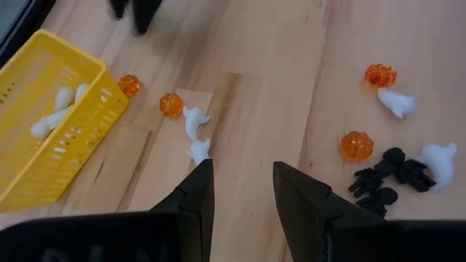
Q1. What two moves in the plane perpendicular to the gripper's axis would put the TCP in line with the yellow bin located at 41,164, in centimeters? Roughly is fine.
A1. 17 cm left, then 3 cm down

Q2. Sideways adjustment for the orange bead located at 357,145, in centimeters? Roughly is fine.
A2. 8 cm right

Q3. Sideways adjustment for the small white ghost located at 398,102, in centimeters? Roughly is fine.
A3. 12 cm right

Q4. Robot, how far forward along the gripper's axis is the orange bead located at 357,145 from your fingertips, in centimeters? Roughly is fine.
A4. About 7 cm

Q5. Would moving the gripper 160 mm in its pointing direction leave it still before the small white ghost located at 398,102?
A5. No

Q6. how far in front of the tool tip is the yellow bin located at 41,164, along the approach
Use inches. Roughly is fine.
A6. About 3 in

